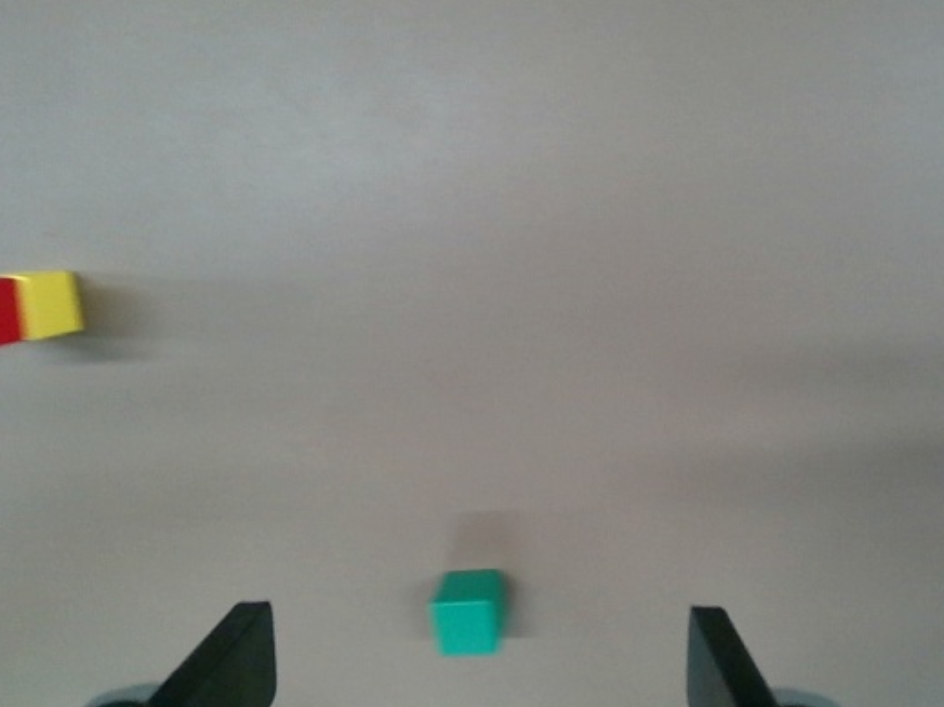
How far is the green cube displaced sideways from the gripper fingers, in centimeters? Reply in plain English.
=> 3.8 cm left.
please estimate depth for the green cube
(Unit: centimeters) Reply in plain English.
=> I'd estimate 54.5 cm.
